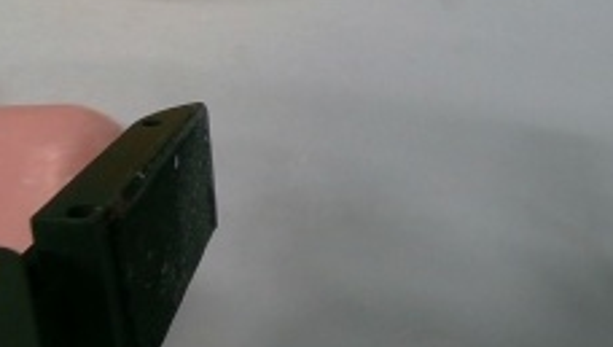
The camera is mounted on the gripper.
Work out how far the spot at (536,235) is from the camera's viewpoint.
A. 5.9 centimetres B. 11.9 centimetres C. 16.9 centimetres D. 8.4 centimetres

B

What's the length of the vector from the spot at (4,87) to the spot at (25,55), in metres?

0.011 metres.

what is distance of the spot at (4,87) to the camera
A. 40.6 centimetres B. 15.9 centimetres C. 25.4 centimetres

B

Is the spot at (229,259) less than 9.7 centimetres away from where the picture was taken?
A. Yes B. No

B

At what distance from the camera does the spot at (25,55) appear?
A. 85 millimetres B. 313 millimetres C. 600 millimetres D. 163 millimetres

D

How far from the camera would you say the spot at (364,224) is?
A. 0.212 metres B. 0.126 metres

B

